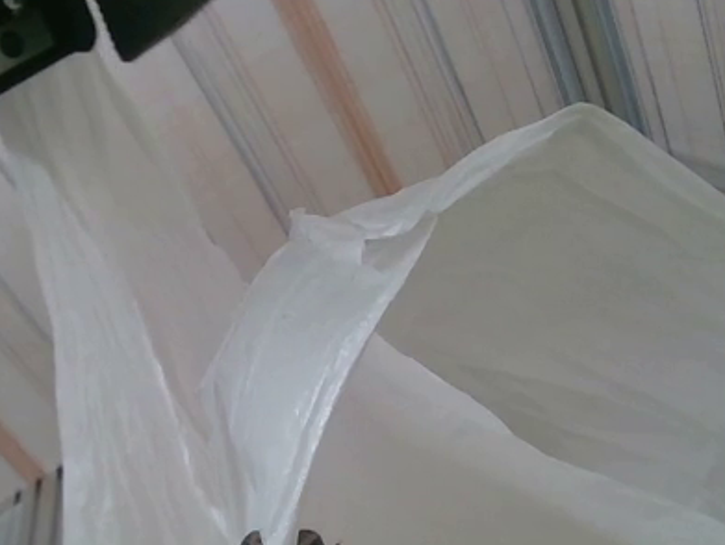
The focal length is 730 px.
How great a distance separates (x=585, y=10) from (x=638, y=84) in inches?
3.73

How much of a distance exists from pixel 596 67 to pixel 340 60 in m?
0.279

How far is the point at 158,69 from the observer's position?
2.330 ft

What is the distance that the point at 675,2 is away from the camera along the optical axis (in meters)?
0.695

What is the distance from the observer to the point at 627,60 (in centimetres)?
80.4

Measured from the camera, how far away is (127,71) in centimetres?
70.4

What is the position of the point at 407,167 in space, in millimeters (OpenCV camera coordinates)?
(47, -114, 826)

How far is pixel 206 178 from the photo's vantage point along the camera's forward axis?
0.761 meters

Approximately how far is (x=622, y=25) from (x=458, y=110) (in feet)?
0.573

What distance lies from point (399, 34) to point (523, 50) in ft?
0.464

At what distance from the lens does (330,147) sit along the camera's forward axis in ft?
2.599

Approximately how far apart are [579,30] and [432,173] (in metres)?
0.206

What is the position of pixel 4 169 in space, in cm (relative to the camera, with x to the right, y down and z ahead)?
(-35.5, -10.3, 69.5)

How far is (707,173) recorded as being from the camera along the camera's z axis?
77.2 cm

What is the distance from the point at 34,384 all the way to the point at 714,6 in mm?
752

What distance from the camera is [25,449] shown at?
80.0cm

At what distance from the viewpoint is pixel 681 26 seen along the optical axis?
0.704 metres

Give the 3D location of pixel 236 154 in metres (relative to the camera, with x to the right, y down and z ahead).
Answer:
(-0.133, -0.122, 0.763)
